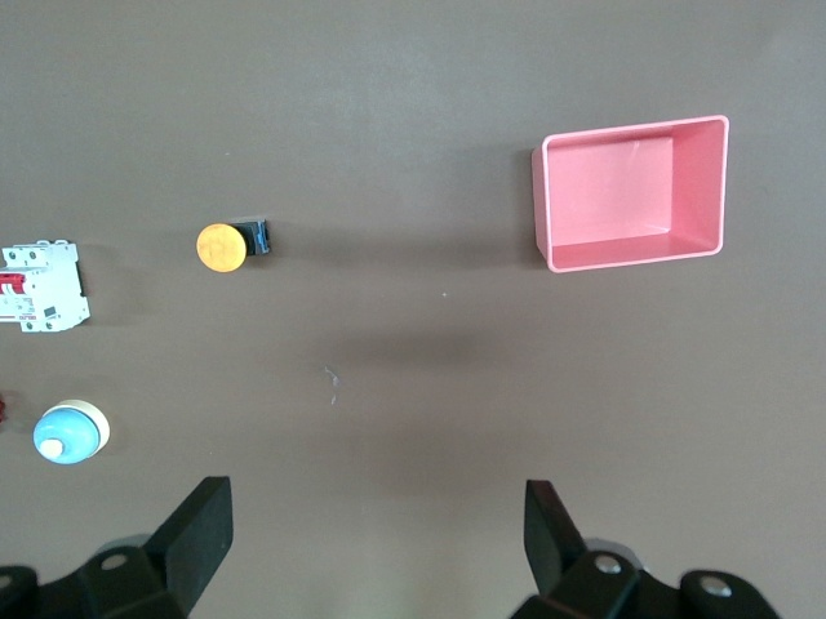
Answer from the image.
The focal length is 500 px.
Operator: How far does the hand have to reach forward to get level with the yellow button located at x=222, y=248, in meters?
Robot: 0.243
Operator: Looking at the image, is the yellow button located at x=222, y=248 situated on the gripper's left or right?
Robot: left
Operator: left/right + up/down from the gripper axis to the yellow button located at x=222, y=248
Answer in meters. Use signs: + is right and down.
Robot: [-0.140, -0.082]
